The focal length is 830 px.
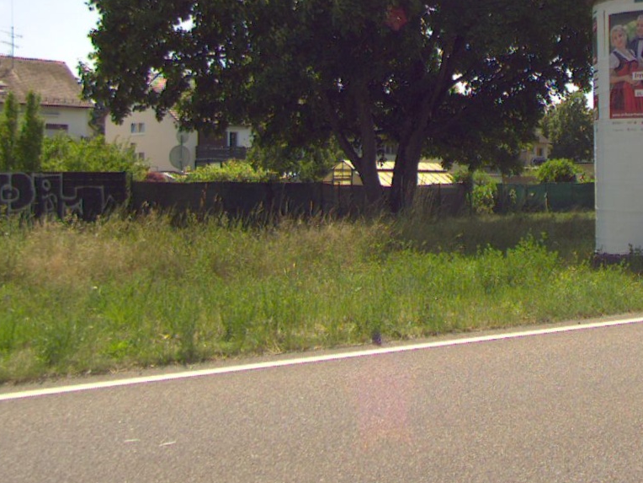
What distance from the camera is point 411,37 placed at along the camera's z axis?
55.2 feet

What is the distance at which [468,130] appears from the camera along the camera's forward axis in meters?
26.4

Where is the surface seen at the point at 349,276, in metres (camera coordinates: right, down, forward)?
(0.35, 0.40, 10.10)

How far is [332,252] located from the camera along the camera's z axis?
1132 centimetres

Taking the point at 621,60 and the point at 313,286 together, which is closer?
the point at 313,286

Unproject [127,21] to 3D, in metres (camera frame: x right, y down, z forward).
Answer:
(-4.52, -4.97, 19.56)

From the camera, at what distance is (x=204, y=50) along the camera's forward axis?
2263 cm

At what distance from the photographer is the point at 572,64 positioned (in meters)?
23.8

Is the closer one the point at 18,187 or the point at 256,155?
the point at 18,187

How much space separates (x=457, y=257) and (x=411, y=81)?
474 inches

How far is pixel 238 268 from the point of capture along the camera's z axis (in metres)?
10.1

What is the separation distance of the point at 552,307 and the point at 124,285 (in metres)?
4.26

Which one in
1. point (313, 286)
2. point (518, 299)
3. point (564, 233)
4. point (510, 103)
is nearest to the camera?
point (518, 299)

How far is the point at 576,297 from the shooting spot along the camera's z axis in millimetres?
8350

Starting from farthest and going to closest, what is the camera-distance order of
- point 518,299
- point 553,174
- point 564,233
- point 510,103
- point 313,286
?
point 553,174, point 510,103, point 564,233, point 313,286, point 518,299

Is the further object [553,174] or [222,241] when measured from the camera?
[553,174]

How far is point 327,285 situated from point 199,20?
1670 cm

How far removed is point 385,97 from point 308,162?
2347cm

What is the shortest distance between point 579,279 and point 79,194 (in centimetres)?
1748

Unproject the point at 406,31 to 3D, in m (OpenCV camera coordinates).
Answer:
(1.76, -4.17, 16.79)

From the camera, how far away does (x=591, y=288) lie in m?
9.04

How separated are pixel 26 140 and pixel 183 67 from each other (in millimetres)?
6492

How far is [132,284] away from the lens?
9557mm
